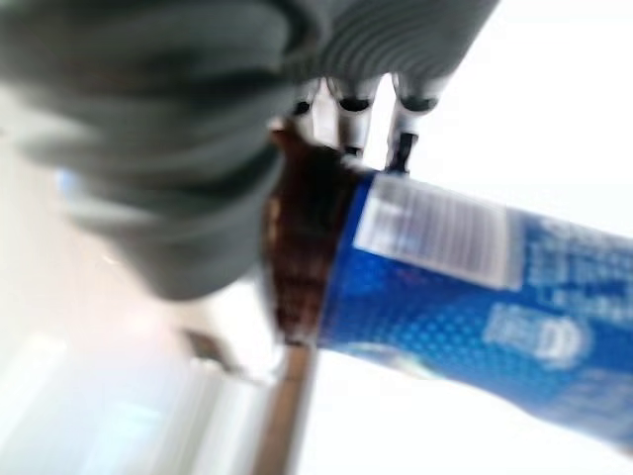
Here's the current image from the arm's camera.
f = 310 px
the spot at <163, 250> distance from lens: 68 millimetres.
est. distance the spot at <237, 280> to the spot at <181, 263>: 17 millimetres.
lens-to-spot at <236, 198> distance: 61 millimetres.
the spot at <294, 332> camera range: 119 millimetres.
